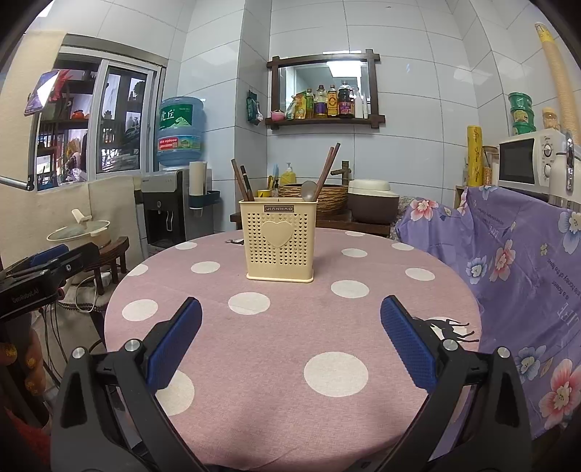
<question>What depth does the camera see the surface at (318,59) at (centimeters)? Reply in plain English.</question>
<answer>From the viewpoint of this photo, the surface at (318,59) is 114.5 cm away.</answer>
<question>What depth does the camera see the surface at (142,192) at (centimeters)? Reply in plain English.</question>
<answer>From the viewpoint of this photo, the surface at (142,192) is 104.2 cm away.</answer>
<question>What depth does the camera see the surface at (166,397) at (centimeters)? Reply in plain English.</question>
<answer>From the viewpoint of this photo, the surface at (166,397) is 15.6 cm away.</answer>
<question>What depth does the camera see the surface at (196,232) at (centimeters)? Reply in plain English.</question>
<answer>From the viewpoint of this photo, the surface at (196,232) is 114.1 cm away.</answer>
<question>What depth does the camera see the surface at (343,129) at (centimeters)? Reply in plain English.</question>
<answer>From the viewpoint of this photo, the surface at (343,129) is 128.7 cm away.</answer>
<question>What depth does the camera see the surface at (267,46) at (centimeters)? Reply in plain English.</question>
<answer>From the viewpoint of this photo, the surface at (267,46) is 123.0 cm away.</answer>
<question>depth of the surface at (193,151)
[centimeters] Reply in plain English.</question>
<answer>In camera coordinates, the surface at (193,151) has a depth of 107.0 cm.</answer>
